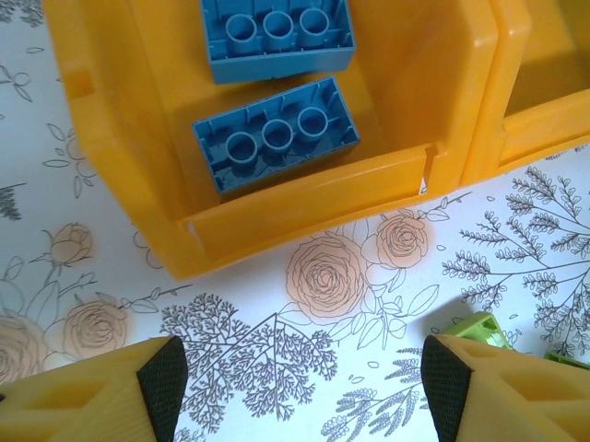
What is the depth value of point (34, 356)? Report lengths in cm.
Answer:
approx. 15.4cm
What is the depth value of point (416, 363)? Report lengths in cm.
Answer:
approx. 17.1cm
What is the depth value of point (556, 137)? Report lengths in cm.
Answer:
approx. 15.1cm
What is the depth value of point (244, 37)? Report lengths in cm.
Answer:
approx. 15.6cm
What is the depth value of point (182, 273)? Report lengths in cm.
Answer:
approx. 13.4cm
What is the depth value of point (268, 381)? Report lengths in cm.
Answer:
approx. 16.3cm
